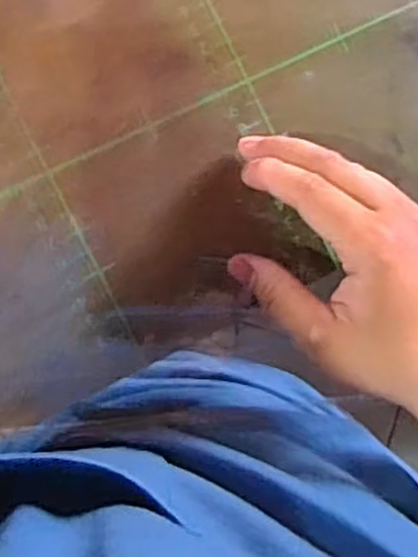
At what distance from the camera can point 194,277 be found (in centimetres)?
36.6

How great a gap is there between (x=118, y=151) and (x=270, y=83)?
0.260 feet

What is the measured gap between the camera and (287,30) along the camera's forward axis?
359 millimetres

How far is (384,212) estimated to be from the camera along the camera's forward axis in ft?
1.00

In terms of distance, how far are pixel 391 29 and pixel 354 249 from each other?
5.02 inches

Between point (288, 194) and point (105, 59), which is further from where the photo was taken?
point (105, 59)

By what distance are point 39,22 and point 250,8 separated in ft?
0.32

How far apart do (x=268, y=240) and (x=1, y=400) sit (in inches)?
5.59

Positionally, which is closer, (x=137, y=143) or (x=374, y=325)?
(x=374, y=325)

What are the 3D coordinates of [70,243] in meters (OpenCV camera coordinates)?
(-0.063, -0.017, 0.360)

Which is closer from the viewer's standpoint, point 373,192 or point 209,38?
point 373,192

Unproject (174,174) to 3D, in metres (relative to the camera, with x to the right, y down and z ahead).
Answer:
(-0.016, -0.050, 0.360)

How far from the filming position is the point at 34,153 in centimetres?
35.8

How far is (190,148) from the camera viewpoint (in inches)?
14.17

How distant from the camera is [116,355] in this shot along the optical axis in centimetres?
36.2

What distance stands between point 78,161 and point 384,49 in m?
0.16

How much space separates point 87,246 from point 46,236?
0.02 m

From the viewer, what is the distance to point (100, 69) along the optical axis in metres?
0.36

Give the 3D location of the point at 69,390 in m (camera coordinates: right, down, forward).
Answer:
(-0.063, 0.051, 0.358)

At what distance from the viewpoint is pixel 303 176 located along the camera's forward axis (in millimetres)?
314

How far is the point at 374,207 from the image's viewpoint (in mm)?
307
